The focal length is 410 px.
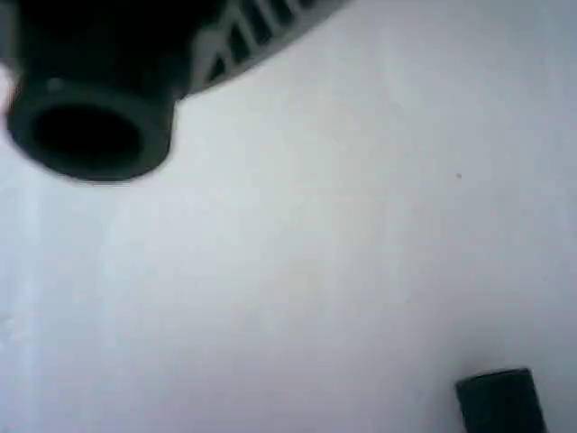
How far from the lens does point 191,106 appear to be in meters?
0.218

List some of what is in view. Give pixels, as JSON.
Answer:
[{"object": "black sleeve", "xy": [91, 126]}, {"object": "loose sleeve", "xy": [500, 400]}]

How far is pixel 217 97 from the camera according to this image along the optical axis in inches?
8.47

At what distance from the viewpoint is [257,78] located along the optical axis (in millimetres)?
211
